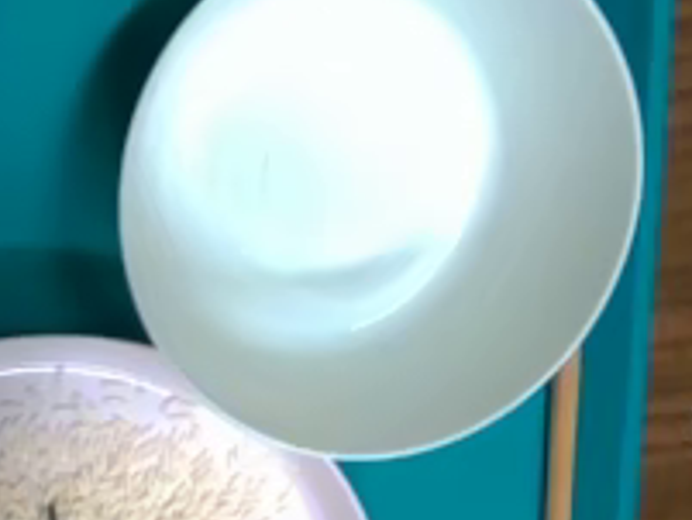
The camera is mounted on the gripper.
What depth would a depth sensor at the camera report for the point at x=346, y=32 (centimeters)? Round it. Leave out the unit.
27
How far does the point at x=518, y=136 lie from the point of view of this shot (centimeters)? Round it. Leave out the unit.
29
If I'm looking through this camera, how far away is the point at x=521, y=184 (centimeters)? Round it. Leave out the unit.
29
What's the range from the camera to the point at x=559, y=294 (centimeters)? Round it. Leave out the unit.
28
